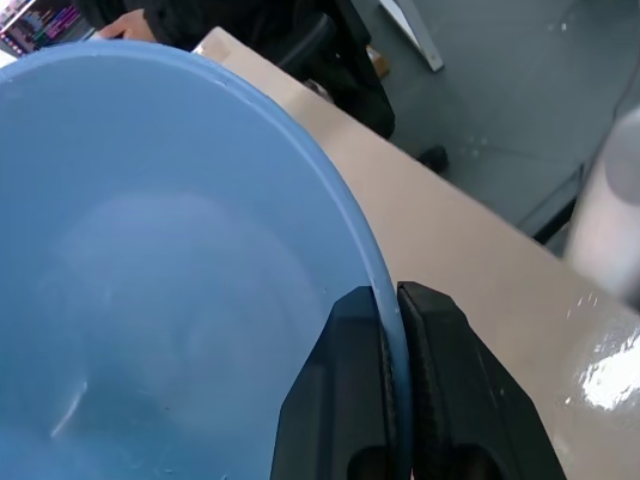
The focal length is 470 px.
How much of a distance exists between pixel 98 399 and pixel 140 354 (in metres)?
0.021

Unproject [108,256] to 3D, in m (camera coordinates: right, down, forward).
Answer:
(-0.058, 0.005, 0.131)

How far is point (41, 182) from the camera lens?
12.6 centimetres

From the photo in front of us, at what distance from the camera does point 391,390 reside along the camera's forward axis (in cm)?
6.7

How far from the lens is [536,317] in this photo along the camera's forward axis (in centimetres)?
18.4

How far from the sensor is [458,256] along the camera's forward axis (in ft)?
0.719

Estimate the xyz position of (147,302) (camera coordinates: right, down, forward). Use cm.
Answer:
(-4.7, 1.7, 13.0)

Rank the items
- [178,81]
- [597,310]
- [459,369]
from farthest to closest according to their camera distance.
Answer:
[597,310] > [178,81] > [459,369]

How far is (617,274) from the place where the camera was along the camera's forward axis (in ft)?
1.206

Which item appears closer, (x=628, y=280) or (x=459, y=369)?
(x=459, y=369)

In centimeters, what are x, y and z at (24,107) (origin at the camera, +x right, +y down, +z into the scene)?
(-6.8, -3.1, 11.3)

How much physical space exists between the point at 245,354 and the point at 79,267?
5.4cm

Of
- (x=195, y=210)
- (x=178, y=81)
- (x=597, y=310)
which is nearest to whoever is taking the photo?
(x=178, y=81)

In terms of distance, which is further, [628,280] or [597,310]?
[628,280]

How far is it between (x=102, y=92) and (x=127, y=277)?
0.161 feet

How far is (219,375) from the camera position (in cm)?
12.5

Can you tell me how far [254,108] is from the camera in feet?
0.278

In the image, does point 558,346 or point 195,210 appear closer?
point 195,210

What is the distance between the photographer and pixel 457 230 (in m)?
0.228

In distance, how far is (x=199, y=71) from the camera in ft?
0.284

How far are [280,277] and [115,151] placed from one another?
0.051 metres

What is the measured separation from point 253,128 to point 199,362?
6.8cm

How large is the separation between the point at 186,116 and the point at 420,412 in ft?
0.246
